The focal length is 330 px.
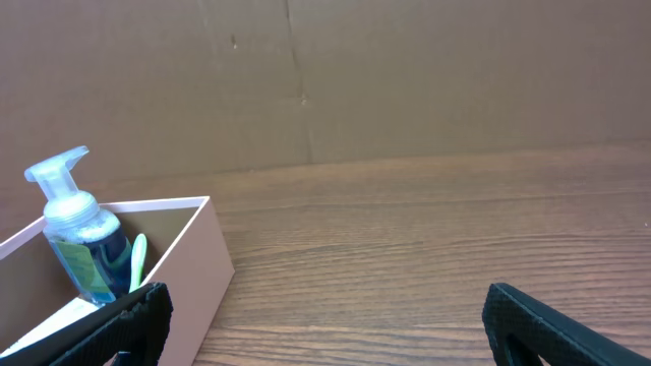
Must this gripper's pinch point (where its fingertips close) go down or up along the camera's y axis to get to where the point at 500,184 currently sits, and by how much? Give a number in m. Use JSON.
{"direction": "up", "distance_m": 0.031}

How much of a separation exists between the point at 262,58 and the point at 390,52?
214mm

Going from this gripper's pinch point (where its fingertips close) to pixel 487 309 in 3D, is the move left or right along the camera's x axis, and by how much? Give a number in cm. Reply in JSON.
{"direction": "right", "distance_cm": 4.8}

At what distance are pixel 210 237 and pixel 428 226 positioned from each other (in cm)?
26.6

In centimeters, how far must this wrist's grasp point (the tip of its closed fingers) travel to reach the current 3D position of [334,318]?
23.8

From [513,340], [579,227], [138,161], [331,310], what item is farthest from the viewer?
[138,161]

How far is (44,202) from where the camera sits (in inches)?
25.47

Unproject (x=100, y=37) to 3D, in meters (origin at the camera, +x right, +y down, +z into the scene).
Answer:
(-0.387, -0.252, 0.569)

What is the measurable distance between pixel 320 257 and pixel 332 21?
0.373 m

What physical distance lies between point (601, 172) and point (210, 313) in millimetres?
566

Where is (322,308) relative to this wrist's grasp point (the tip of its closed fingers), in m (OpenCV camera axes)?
(0.001, 0.091, 0.231)

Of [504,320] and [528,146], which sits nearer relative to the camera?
[504,320]

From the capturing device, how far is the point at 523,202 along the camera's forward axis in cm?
44.0

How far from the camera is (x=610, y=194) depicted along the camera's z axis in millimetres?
431

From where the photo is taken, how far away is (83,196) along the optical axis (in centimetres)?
32.1

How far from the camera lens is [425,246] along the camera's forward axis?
38.7 cm

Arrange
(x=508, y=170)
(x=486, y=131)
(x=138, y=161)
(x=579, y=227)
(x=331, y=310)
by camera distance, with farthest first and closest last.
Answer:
(x=138, y=161), (x=486, y=131), (x=508, y=170), (x=579, y=227), (x=331, y=310)

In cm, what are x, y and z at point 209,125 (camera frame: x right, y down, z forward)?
(-21.6, -10.7, 62.8)

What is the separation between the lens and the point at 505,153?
0.584m

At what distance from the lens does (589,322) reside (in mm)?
274

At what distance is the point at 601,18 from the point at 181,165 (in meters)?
0.761

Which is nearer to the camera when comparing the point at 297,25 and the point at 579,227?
the point at 579,227

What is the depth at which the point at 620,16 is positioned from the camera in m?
0.490

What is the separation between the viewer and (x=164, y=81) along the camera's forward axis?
596 millimetres

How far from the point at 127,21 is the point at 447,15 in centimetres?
52.6

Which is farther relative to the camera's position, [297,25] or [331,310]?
[297,25]

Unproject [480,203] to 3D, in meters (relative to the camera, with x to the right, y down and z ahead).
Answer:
(0.218, 0.031, 0.453)
